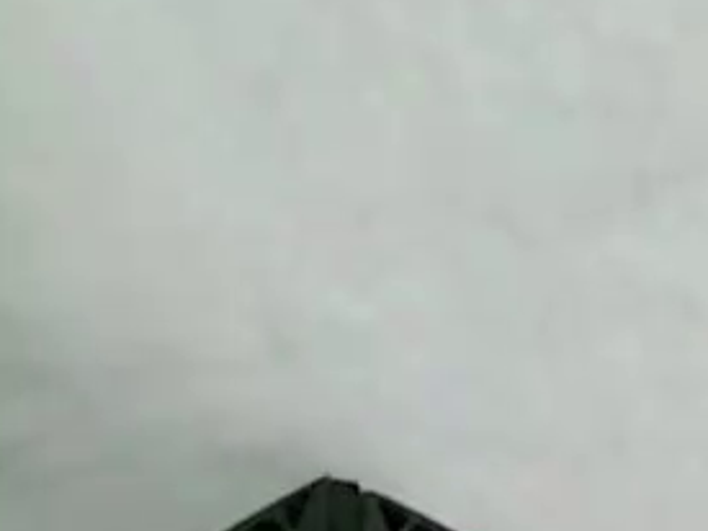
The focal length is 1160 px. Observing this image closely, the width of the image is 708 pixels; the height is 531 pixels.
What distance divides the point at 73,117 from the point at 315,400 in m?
0.043

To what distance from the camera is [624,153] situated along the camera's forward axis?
0.130 meters

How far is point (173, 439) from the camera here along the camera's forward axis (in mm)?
140

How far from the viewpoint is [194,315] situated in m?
0.135

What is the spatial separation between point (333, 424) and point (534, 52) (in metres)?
0.047

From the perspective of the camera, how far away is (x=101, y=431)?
142mm

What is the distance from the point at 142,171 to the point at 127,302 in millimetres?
16

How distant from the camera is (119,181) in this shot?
139mm

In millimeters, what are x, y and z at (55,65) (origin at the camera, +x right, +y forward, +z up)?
(-34, 139, 23)

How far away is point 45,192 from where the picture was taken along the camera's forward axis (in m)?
0.140

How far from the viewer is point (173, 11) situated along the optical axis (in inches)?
5.38

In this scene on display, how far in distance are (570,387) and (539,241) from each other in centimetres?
1.7

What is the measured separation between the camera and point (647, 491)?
0.130m

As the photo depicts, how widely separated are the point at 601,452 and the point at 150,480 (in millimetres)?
54

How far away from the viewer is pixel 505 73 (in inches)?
5.12

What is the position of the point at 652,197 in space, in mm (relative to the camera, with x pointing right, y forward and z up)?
(33, 129, 8)

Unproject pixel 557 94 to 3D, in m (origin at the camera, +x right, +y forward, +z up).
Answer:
(0.023, 0.129, 0.019)

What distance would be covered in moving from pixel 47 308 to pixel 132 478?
23 mm
